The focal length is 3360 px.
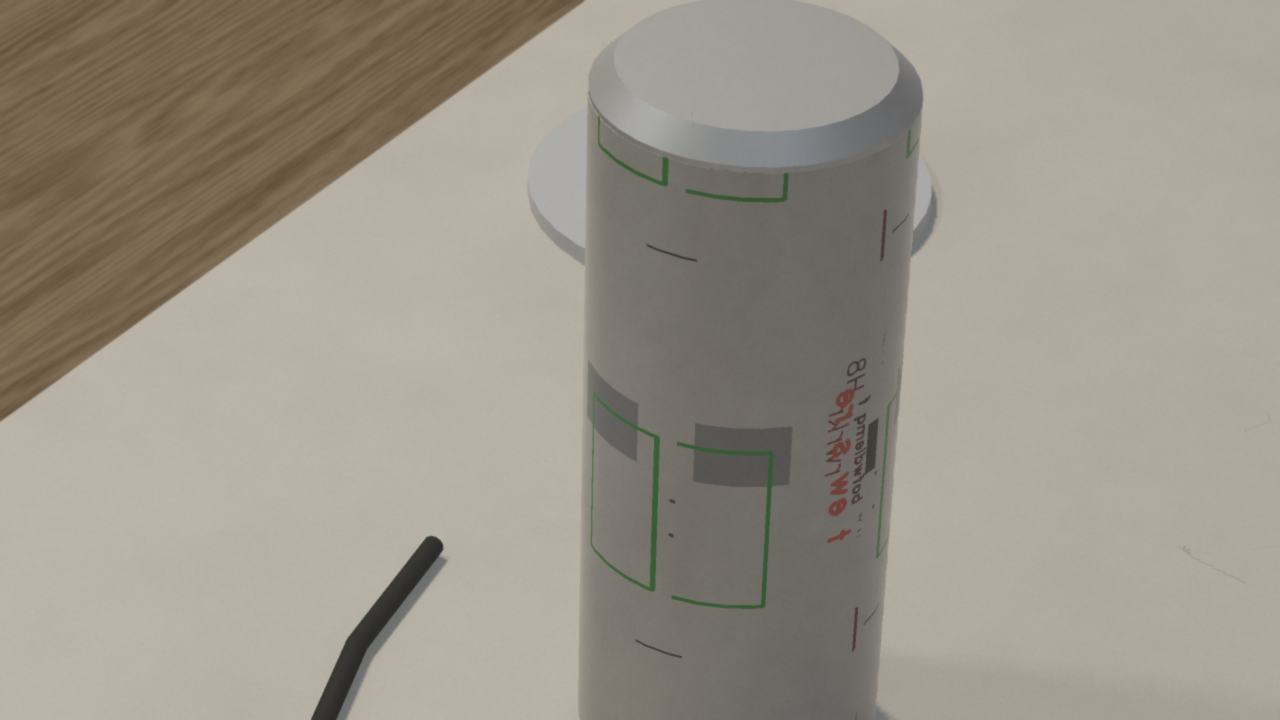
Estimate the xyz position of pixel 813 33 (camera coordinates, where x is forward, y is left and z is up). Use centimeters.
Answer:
(53.7, -2.8, 5.2)

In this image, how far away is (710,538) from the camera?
547 mm

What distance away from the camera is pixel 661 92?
51.9cm

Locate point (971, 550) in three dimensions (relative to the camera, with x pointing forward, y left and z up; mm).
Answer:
(648, -64, -37)

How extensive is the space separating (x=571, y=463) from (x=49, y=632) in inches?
4.39

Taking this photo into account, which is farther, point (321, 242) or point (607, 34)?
point (607, 34)

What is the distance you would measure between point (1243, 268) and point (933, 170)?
3.03 inches

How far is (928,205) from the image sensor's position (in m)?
0.75

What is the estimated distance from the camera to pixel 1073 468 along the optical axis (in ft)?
2.20

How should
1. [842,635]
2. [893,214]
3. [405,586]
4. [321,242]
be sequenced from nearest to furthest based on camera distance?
1. [893,214]
2. [842,635]
3. [405,586]
4. [321,242]

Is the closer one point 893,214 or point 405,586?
point 893,214

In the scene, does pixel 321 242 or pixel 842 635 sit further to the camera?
pixel 321 242

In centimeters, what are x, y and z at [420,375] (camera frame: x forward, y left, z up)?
(69.5, 4.5, -0.3)

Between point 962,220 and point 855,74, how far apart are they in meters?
0.23

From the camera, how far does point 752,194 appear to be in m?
0.51

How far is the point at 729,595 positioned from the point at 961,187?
0.766 ft

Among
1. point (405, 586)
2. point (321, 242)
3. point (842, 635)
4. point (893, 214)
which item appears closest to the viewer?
point (893, 214)

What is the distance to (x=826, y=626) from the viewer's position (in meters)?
0.56

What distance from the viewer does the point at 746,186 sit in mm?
510

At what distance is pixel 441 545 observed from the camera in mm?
640

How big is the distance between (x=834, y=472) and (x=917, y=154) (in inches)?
2.13

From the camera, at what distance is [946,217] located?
753mm
